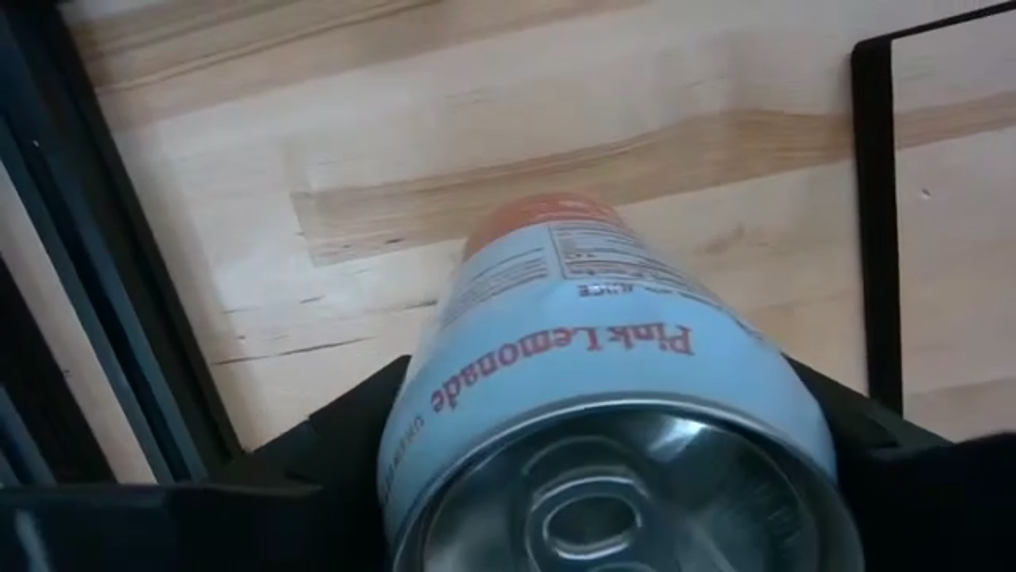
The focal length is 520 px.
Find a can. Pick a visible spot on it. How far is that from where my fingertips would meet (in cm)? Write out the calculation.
Where the fingertips would meet: at (559, 380), depth ≈ 11.0 cm
Can: at (608, 439), depth ≈ 6.1 cm
Forward = object depth − fingertip depth = 6.1 − 11.0 = -4.9 cm
Right of the fingertips ≈ 0.1 cm
Down from the fingertips ≈ -0.1 cm
Distance = √(forward² + right² + down²) = √((-4.9)² + 0.1² + (-0.1)²) = 4.9 cm
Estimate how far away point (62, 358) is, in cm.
18.5
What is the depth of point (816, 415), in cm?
6.6
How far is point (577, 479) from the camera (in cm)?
6.1
